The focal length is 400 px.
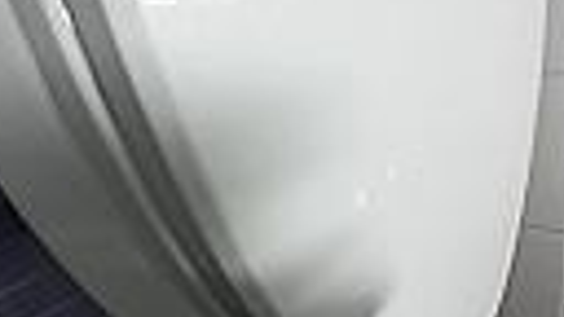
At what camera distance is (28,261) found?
0.487m

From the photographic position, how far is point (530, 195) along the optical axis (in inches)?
15.31

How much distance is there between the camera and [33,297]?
0.489 metres

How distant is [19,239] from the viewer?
480 millimetres

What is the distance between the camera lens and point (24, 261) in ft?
1.587

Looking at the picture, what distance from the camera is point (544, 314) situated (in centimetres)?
41.1

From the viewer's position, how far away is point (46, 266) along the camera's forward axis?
501 millimetres

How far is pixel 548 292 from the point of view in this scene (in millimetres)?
402

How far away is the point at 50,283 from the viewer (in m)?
0.505
